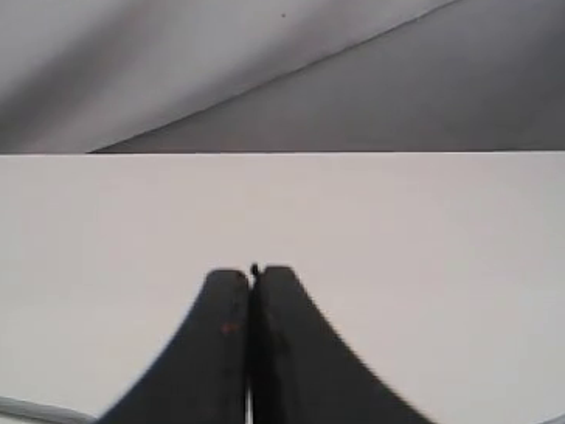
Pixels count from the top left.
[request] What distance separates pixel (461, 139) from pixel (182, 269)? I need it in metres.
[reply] 0.627 m
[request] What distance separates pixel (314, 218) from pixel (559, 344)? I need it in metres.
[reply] 0.204 m
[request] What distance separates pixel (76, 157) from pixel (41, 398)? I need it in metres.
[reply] 0.317 m
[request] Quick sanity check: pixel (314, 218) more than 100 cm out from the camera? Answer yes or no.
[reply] No
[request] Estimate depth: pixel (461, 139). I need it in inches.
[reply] 41.7 in
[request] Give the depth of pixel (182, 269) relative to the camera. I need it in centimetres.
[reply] 53.6 cm
